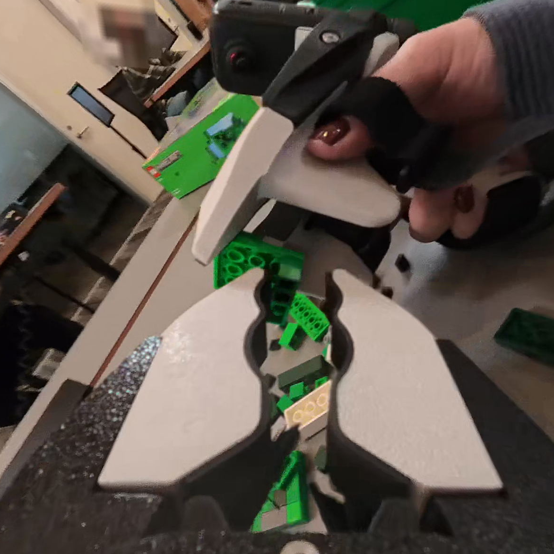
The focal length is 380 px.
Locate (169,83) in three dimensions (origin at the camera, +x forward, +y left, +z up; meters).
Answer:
(2.436, 0.637, 1.153)

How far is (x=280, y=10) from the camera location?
0.683ft

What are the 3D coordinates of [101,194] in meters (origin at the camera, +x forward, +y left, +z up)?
(4.023, 1.752, 0.805)

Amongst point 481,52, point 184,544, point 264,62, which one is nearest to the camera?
point 184,544

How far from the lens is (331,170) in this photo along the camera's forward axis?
0.14m

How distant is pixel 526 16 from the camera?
0.14m

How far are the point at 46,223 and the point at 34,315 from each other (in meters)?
0.37

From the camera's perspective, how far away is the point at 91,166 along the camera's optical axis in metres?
3.99

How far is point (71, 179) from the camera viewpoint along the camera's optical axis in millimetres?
3844

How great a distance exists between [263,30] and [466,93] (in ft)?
0.38

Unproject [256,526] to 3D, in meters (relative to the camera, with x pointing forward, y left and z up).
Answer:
(0.176, 0.009, -0.121)

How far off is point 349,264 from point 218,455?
0.13 metres

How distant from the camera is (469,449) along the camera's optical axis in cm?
6.5

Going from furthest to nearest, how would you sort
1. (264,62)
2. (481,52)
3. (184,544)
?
(264,62), (481,52), (184,544)

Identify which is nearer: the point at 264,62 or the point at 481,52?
the point at 481,52

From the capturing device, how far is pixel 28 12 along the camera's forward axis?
12.284ft

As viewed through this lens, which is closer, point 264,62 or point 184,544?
point 184,544

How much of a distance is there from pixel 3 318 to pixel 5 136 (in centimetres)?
276.9

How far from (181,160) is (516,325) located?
538 mm

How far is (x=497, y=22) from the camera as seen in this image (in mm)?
140

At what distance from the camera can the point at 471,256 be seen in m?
0.20

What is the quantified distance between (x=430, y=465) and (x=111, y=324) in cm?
52.4
